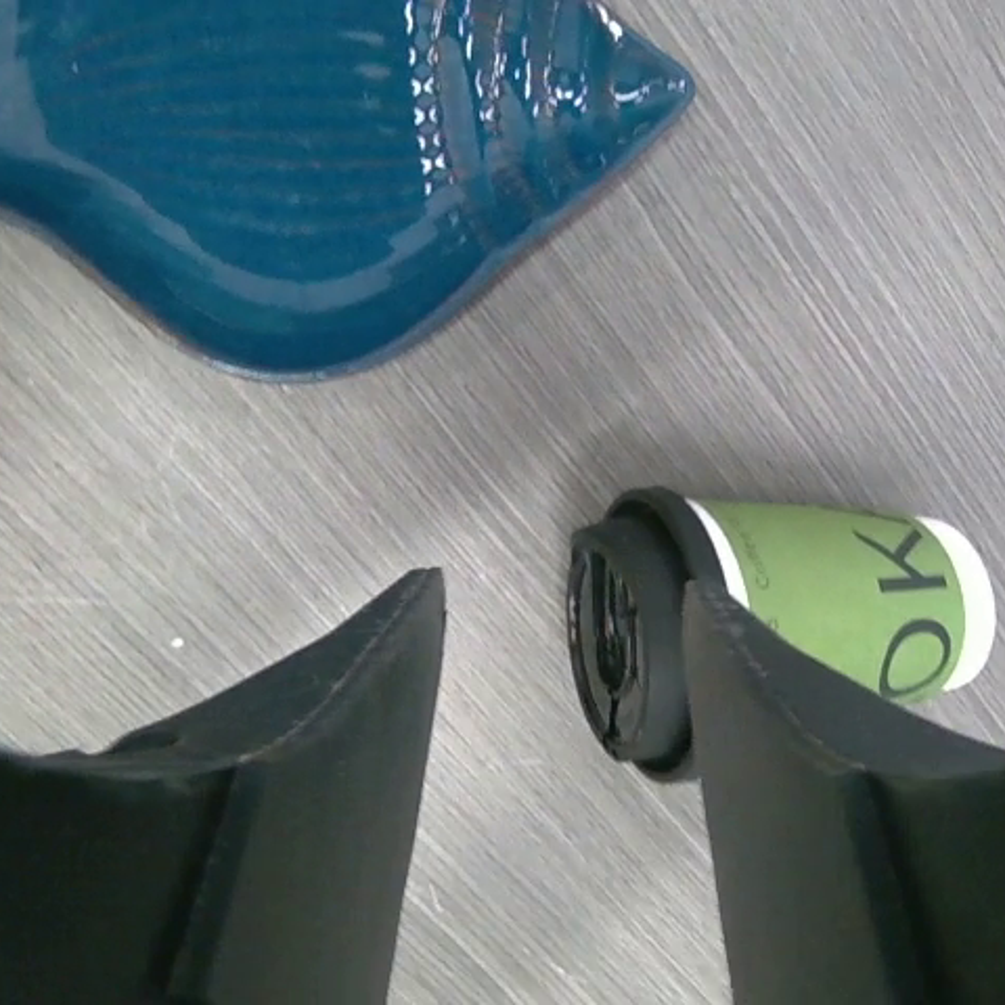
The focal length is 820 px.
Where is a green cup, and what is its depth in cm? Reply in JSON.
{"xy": [886, 597], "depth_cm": 24.8}
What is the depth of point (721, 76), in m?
0.277
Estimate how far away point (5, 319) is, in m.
0.246
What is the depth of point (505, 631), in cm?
29.1
